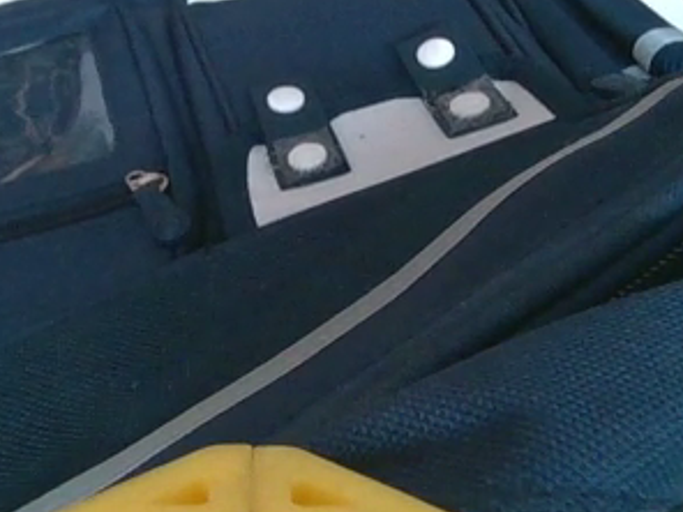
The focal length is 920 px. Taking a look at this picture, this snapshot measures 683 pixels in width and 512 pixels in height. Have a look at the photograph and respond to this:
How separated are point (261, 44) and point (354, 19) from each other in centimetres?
4.1

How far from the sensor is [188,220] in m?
0.332

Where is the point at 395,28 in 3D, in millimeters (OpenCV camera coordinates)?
(22, -95, 380)

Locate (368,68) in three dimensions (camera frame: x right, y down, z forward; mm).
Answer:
(11, -77, 370)

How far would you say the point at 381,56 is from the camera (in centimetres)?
37.2

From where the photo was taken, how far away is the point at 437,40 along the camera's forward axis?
14.62 inches

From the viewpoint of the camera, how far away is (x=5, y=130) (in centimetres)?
35.6

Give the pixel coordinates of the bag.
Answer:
(197, 294)

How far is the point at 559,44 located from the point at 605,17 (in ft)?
0.071

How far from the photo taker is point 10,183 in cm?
34.0

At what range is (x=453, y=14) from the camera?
1.263 feet

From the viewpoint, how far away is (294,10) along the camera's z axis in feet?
1.264

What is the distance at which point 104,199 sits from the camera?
1.113ft
